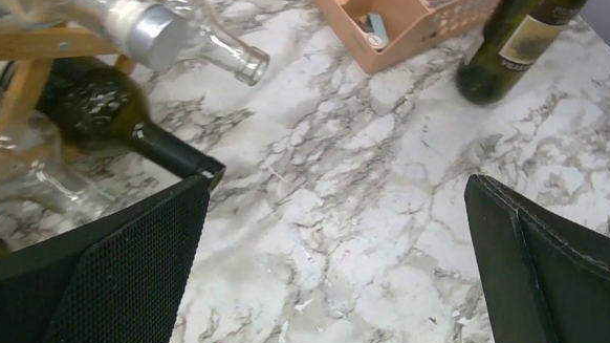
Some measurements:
Question: To move the wine bottle @ [92, 102] to the centre of the picture, should it be slid left or right?
Answer: right

Question: When listing objects in order starting from the image's right edge, does the wine bottle @ [92, 102] come before or after the gripper?
Answer: after

